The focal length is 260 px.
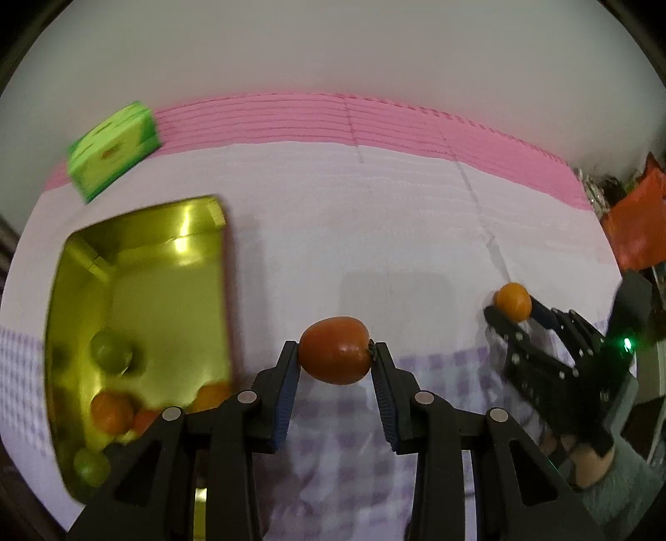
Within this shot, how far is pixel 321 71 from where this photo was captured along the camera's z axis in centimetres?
29.7

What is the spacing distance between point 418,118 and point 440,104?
2.96 inches

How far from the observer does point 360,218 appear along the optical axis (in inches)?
9.21

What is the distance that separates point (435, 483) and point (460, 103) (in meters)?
0.514

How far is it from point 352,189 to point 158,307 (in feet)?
0.697

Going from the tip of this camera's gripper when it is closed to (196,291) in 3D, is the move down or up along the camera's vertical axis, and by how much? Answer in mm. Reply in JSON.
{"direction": "up", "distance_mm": 27}

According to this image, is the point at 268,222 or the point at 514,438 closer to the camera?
the point at 514,438

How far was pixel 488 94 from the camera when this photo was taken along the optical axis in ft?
1.002

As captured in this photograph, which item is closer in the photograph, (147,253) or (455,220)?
(147,253)

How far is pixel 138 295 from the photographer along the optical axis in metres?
0.174

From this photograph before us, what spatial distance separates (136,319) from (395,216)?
25.5 centimetres

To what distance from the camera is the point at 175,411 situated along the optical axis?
0.061 metres

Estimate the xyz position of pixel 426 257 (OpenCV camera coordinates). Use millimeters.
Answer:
(86, -22, 225)

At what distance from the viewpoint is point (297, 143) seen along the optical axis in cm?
27.1

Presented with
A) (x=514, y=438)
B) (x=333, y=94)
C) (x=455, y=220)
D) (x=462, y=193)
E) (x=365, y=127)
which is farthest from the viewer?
(x=333, y=94)

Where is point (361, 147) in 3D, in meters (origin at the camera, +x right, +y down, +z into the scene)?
(0.034, -0.162, 0.279)

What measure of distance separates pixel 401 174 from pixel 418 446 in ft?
0.900

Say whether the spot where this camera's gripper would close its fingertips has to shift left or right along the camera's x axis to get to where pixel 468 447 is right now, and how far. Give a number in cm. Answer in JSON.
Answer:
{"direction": "right", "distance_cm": 4.2}

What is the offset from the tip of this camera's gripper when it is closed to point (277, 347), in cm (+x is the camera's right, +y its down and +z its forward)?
(-4.0, 1.3, 4.7)

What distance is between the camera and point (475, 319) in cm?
20.5

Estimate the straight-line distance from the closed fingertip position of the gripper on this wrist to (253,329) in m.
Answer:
0.077

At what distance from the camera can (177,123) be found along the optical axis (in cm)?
27.8

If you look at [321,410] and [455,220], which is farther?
[455,220]

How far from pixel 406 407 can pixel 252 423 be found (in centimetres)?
4.7

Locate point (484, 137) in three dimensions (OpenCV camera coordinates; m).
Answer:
(0.272, -0.260, 0.349)

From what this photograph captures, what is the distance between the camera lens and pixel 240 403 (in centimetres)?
6.9

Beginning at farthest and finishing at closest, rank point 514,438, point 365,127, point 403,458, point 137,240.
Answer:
point 365,127, point 137,240, point 403,458, point 514,438
